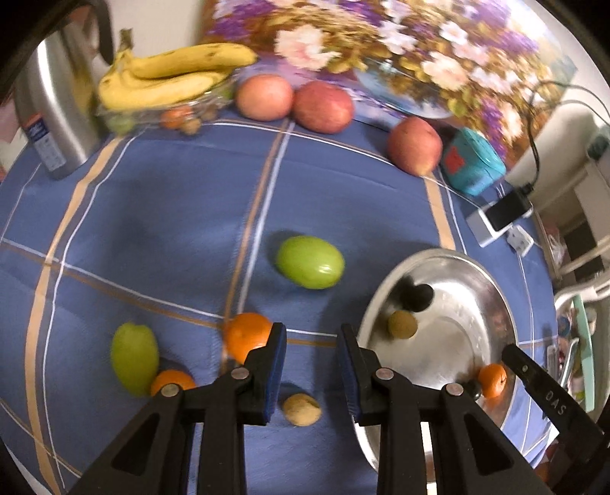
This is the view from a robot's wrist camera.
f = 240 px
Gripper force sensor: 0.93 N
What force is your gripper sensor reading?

My gripper force sensor reads 0.93 N.

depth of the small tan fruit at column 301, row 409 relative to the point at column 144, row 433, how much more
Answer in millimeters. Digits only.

92

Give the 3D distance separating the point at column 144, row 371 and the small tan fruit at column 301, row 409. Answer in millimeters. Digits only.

108

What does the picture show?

It shows black gripper fingers over a table with a blue striped cloth, where assorted fruit lies around a round metal bowl.

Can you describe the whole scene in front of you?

I see a table covered with a blue cloth with white and tan stripes, with green, orange and brownish fruit on it and a shiny metal bowl holding a few small items. Along the back are bananas in a clear container, three reddish round fruits, a metallic jug-like object and a teal container, in front of a colourful floral picture. Black gripper parts reach in from the bottom, and a power adapter with cables sits on the right.

